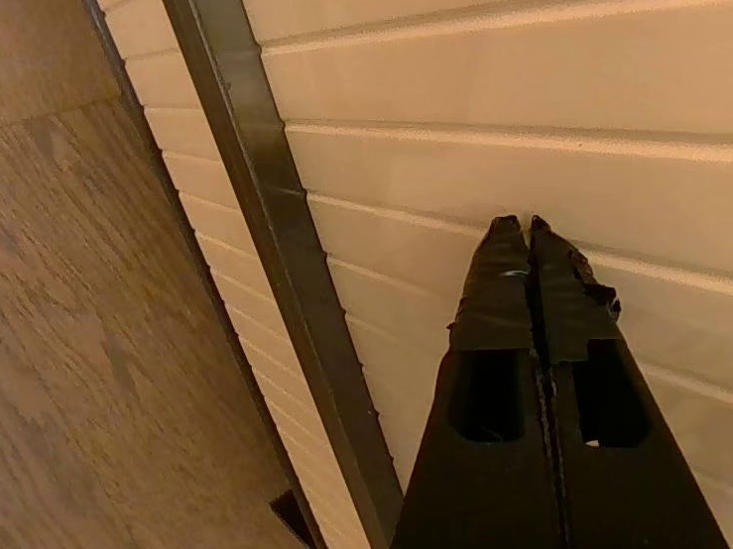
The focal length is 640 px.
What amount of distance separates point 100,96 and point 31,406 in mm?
196

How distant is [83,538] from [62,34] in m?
0.323

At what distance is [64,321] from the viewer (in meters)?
0.431

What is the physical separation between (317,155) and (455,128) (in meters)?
0.063

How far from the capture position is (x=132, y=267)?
0.446 meters

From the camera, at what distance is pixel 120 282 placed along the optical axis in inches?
17.46

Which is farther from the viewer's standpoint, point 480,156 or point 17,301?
point 17,301

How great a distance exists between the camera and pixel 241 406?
50.6 centimetres

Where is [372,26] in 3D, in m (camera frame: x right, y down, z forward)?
(0.002, -0.056, 0.145)

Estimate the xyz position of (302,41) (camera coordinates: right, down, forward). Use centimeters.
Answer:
(-1.6, -6.1, 17.0)

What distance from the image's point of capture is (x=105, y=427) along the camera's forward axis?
45.5cm

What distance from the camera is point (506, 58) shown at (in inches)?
4.67

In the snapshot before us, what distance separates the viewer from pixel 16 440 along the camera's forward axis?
0.428m

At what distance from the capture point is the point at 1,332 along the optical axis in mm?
414

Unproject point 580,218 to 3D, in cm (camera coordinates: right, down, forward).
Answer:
(4.2, -1.1, 12.0)

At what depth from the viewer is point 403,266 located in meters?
0.181

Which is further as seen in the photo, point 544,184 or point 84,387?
point 84,387

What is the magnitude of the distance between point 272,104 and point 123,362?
1.012 feet

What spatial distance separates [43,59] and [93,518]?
0.295m
